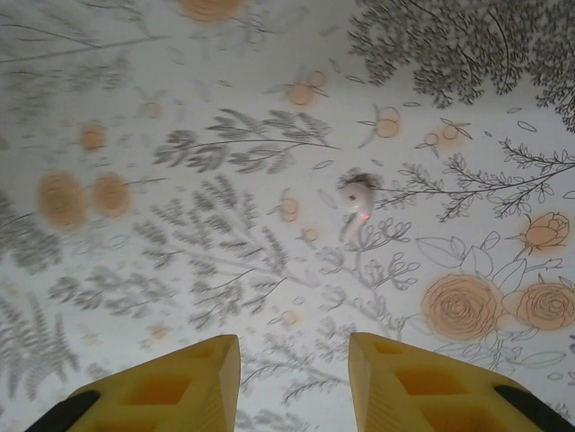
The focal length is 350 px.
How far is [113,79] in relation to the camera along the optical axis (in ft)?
0.68

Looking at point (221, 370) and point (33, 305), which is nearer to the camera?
point (221, 370)

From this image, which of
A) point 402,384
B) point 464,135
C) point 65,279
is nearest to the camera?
point 402,384

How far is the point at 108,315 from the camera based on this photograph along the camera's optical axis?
0.25 m

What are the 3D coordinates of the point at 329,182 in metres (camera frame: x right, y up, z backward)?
(0.021, 0.018, -0.190)

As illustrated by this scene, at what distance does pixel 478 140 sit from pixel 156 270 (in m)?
0.20

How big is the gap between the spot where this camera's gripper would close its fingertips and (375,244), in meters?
0.11

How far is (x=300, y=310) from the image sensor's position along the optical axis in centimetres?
21.2

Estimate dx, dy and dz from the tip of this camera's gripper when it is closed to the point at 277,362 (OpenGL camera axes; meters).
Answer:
(-0.009, -0.058, -0.131)

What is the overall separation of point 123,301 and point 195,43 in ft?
0.57

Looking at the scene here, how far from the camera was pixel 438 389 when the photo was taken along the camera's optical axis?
71 millimetres

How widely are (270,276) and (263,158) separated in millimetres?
70

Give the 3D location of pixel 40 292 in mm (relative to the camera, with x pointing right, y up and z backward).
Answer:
(-188, -57, -262)

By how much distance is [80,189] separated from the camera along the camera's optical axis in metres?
0.23

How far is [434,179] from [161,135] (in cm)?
15.6

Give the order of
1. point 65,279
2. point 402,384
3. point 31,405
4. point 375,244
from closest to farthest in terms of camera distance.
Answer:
point 402,384
point 375,244
point 65,279
point 31,405

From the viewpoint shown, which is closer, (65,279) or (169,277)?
(169,277)

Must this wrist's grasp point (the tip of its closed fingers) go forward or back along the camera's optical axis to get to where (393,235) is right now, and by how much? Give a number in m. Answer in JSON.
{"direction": "forward", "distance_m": 0.095}

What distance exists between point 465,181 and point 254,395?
187 mm

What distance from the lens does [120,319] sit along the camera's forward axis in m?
0.25

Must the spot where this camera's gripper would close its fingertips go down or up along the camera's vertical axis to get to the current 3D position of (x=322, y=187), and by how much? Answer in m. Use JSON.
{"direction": "up", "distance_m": 0.051}

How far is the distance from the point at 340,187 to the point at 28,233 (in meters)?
0.23

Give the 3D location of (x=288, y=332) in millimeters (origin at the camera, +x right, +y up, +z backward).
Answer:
(-1, -72, -217)

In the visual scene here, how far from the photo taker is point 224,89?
7.62 inches

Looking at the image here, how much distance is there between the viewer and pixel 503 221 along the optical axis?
0.568ft

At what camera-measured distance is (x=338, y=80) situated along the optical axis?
0.18 m

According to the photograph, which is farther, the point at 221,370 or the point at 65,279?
the point at 65,279
